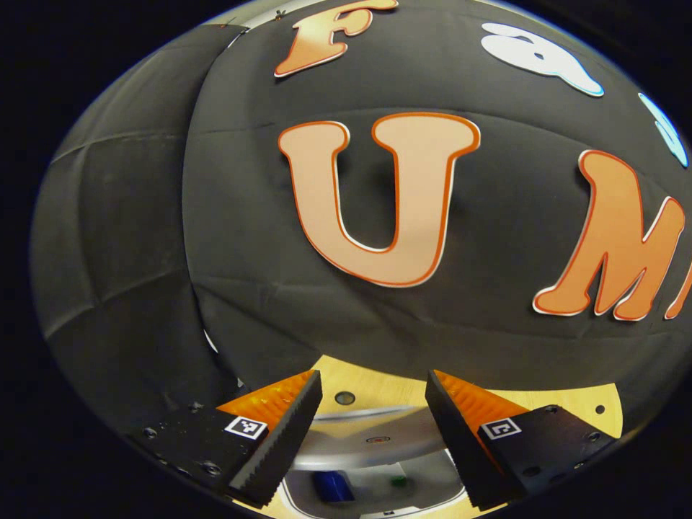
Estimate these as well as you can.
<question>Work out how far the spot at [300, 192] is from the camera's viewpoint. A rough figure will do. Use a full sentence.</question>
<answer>The picture puts the spot at [300, 192] at a depth of 381 millimetres.</answer>
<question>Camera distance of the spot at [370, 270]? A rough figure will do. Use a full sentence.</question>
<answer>Looking through the camera, the spot at [370, 270] is about 380 millimetres away.</answer>
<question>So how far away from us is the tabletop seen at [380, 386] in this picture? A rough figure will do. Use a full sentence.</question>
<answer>From the look of it, the tabletop seen at [380, 386] is 453 millimetres from the camera.</answer>
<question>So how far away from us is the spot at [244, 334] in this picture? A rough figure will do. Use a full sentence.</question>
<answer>From where the picture was taken, the spot at [244, 334] is about 606 millimetres away.</answer>
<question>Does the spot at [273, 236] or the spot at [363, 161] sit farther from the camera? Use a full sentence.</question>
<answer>Comparing the spot at [363, 161] and the spot at [273, 236], the more distant object is the spot at [273, 236].</answer>
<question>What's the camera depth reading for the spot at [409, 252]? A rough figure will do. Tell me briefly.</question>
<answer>The scene depth at the spot at [409, 252] is 333 millimetres.</answer>
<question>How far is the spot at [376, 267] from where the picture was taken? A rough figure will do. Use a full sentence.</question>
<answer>The z-distance from the camera to the spot at [376, 267] is 372 millimetres.</answer>
